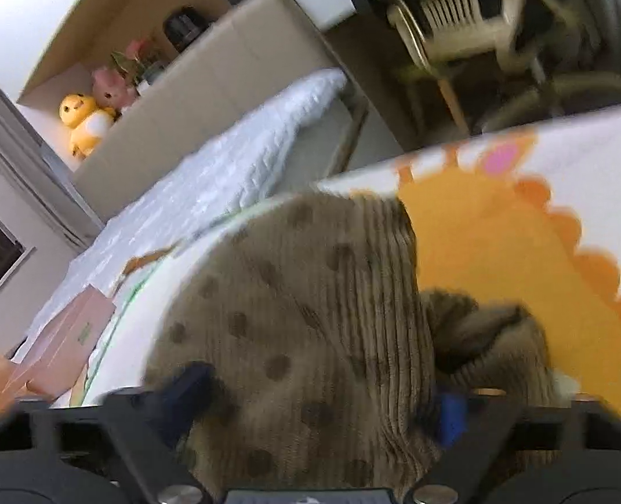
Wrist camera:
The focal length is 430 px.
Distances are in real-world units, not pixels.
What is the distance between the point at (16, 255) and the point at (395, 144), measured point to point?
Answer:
2.43 m
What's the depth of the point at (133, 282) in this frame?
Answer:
0.73 m
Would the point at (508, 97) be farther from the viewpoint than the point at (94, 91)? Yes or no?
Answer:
no
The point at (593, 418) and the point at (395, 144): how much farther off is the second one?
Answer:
1.40 m
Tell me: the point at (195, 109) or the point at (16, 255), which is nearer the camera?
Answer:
the point at (195, 109)
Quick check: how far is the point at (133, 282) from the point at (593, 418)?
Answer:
0.75 m
